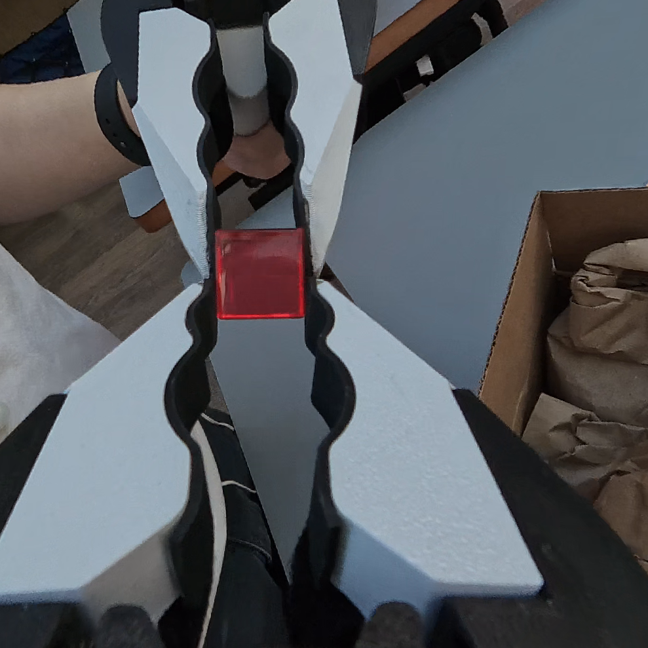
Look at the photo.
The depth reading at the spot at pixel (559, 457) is 34.8 centimetres.
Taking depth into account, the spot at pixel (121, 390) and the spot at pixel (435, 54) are 127.2 centimetres apart.
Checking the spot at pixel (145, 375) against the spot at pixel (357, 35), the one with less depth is the spot at pixel (145, 375).
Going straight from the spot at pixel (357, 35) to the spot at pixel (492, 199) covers 43.0 centimetres.
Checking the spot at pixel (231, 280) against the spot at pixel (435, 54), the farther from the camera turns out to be the spot at pixel (435, 54).
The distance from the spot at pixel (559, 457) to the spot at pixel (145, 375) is 31.8 centimetres.
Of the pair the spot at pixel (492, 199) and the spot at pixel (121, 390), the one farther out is the spot at pixel (492, 199).
